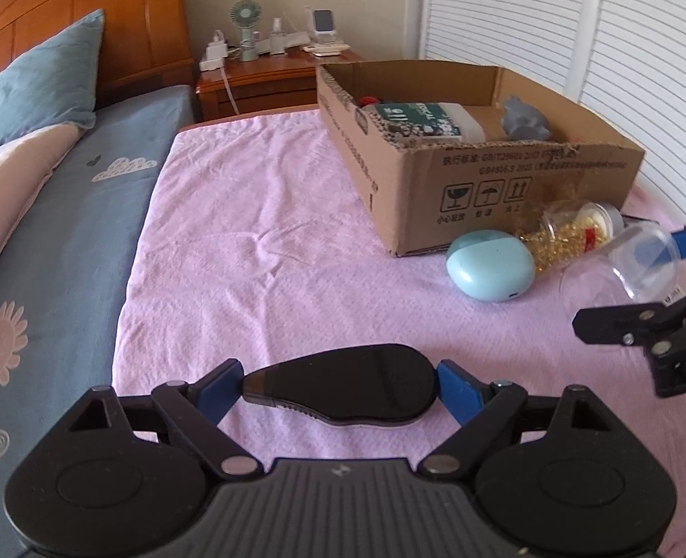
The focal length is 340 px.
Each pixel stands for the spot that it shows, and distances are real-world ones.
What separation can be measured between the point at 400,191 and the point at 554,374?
13.0 cm

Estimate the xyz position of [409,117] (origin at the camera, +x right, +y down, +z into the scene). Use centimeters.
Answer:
(4.8, -11.7, 22.7)

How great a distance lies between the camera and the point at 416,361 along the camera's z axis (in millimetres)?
140

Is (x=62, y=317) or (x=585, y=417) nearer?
(x=585, y=417)

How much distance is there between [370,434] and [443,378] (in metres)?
0.04

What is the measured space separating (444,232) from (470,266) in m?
0.03

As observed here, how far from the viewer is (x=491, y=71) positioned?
359 mm

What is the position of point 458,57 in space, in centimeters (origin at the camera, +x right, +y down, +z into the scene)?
(37.9, -72.4, 90.7)

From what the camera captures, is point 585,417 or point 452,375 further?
point 452,375

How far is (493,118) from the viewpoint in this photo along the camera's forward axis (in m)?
0.36

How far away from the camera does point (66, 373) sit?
0.23 metres

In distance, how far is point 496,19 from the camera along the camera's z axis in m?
0.67

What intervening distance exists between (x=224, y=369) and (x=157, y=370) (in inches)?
2.51

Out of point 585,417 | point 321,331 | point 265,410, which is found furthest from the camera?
point 321,331

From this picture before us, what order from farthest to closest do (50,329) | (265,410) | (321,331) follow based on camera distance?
(50,329)
(321,331)
(265,410)

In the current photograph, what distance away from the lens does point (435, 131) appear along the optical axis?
0.22 meters

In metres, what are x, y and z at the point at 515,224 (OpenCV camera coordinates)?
(0.119, -0.037, 0.214)

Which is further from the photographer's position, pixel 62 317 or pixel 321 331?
pixel 62 317

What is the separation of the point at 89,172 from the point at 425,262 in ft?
1.97

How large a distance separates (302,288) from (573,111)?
0.33 m

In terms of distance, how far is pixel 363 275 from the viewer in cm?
20.3

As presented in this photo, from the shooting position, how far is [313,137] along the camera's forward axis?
326 mm

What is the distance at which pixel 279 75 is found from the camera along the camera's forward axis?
29.26 inches
